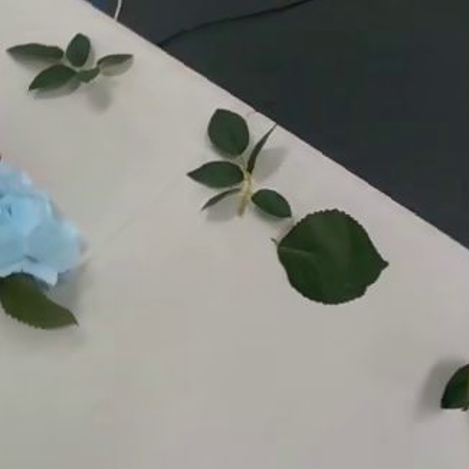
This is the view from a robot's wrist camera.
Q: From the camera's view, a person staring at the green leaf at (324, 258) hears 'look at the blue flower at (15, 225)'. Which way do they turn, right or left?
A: left
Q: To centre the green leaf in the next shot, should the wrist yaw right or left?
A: right
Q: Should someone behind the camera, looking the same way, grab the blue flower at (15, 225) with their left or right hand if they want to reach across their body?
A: right
